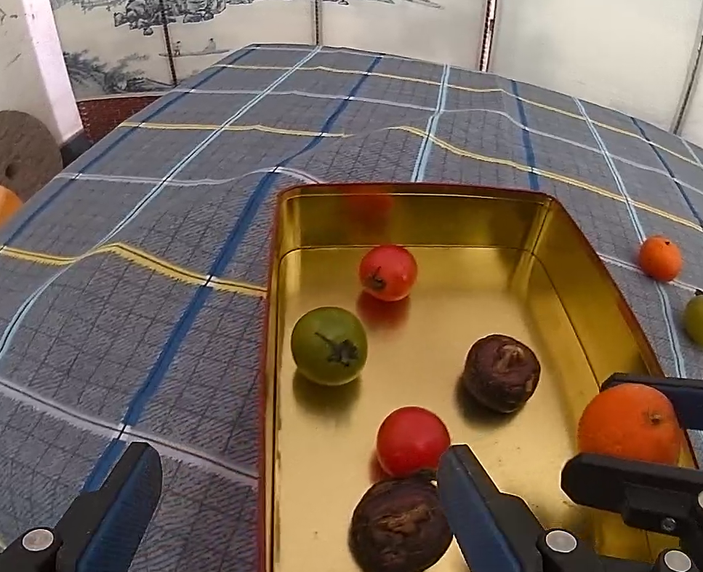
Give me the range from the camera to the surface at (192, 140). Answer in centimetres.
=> 40.1 centimeters
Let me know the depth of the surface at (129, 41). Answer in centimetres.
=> 119.5 centimeters
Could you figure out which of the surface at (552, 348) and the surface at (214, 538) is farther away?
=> the surface at (552, 348)
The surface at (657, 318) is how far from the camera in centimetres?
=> 26.1 centimeters
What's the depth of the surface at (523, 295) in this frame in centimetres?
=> 26.4 centimeters
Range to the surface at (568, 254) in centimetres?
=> 24.8 centimeters
